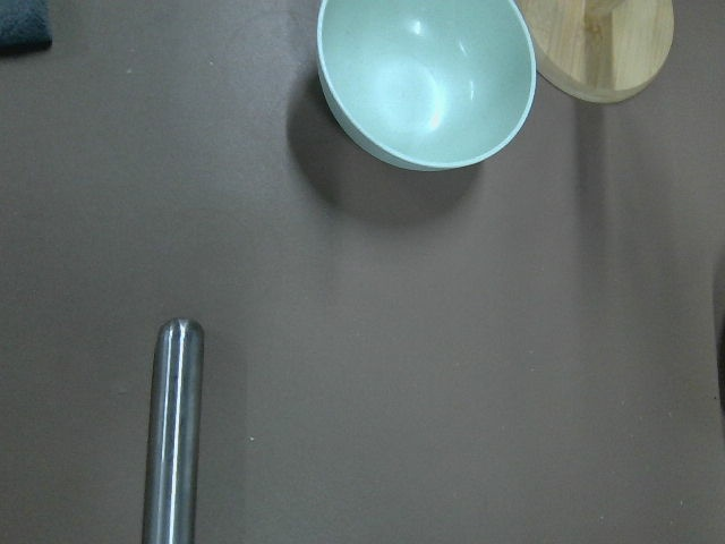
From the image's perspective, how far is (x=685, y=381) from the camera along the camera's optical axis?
391mm

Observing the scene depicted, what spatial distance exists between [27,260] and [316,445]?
0.19 metres

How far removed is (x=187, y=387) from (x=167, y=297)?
0.05 m

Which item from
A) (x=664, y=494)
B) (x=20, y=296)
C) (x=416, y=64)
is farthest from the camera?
(x=664, y=494)

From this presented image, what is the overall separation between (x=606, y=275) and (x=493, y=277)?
0.304 feet

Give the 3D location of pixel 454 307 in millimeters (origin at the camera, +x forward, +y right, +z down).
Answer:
(343, 60, 24)

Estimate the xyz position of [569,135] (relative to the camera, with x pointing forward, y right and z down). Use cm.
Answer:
(38.4, 15.1, -9.9)

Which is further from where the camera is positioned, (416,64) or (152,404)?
(416,64)

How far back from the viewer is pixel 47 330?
27.5 centimetres

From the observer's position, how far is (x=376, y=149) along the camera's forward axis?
11.28 inches

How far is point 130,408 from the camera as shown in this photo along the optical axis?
28.2 centimetres

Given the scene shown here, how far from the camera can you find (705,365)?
1.304ft

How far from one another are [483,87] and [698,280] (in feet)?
0.76

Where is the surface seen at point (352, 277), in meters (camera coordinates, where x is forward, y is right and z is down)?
(0.325, -0.007, 0.004)

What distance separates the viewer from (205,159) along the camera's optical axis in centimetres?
30.8

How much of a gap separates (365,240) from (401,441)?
0.415ft

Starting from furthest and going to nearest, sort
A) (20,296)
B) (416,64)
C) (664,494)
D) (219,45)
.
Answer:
1. (664,494)
2. (416,64)
3. (219,45)
4. (20,296)

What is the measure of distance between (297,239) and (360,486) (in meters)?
0.15

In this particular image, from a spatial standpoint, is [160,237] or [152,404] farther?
[160,237]

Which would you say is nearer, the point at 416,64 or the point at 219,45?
the point at 219,45

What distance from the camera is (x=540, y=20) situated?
0.38 m

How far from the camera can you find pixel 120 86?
0.979 feet

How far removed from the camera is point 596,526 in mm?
356
